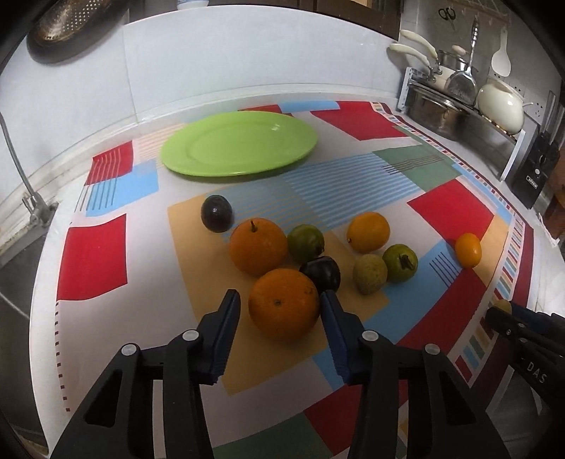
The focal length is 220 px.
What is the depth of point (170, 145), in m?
0.259
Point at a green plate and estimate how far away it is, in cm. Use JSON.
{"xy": [236, 142], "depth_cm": 28.4}
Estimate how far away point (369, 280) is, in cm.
13.4
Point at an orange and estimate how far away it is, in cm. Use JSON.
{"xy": [283, 303], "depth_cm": 10.6}
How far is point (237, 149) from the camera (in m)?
0.269
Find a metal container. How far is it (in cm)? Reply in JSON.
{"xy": [432, 110], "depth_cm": 41.3}
